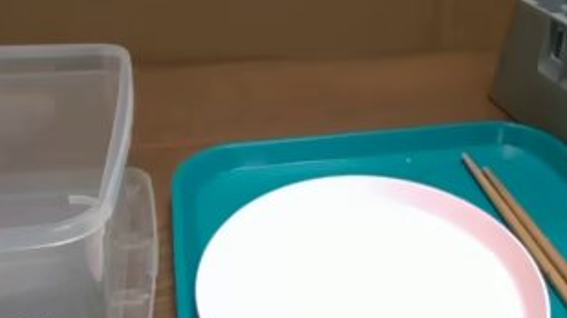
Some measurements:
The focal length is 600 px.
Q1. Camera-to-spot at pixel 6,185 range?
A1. 0.404 meters

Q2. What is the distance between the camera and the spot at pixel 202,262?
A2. 0.328 meters

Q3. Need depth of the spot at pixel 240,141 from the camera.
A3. 0.486 meters

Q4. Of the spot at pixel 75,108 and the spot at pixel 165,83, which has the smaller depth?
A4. the spot at pixel 75,108

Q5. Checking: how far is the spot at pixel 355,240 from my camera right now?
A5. 0.368 meters

